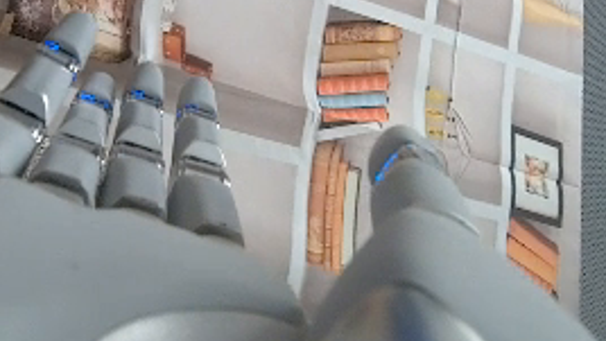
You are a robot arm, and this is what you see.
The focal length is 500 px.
### Q: distance between the spot at (139, 7) and the spot at (356, 229), in m? Just the number.
0.333

### Give me the depth of the spot at (478, 170). Answer in m. Just the number.
0.701

### Depth estimate for the spot at (236, 64), please. Answer in m. Just the number.
0.537

